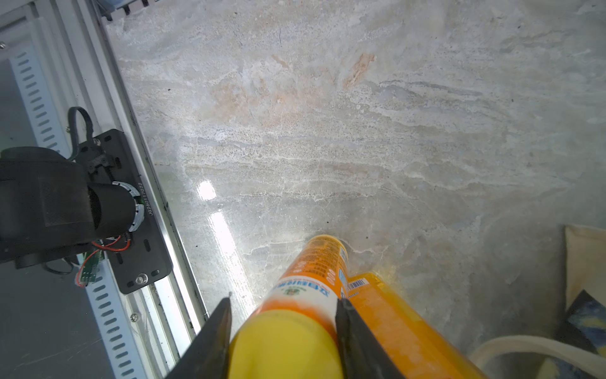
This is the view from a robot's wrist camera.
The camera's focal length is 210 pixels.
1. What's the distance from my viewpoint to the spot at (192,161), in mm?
289 millimeters
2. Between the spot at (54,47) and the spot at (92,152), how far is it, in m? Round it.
0.16 meters
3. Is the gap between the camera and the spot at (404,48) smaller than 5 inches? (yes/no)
no
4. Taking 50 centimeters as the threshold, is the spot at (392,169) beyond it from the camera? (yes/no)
no
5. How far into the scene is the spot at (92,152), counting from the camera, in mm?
274 millimeters
